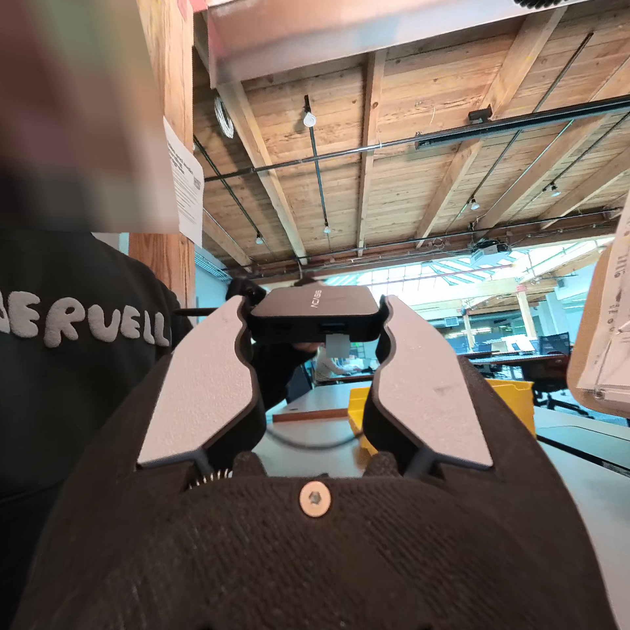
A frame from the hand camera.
[INFO] depth at the surface at (x=614, y=132): 3.4 meters
[INFO] depth at the surface at (x=350, y=400): 0.6 meters
[INFO] depth at the surface at (x=468, y=163): 3.2 meters
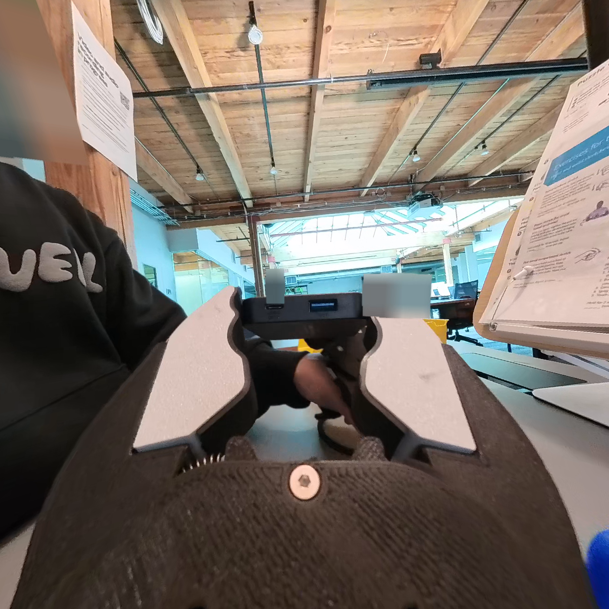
[INFO] depth at the surface at (x=385, y=29): 2.4 meters
[INFO] depth at the surface at (x=524, y=122): 4.1 meters
[INFO] depth at the surface at (x=599, y=60): 0.6 meters
